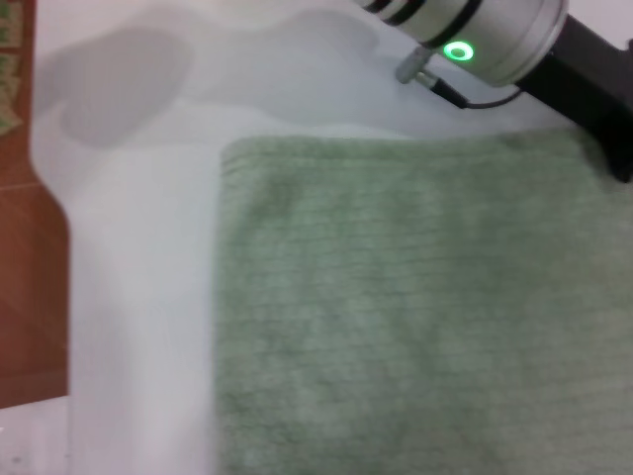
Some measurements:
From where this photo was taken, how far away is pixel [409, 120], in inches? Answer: 14.2
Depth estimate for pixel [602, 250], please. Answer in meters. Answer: 0.329
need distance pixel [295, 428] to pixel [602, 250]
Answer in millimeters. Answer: 190
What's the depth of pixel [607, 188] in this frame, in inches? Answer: 13.6
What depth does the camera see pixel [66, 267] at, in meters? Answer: 0.322
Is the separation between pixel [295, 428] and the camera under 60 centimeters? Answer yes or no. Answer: Yes.
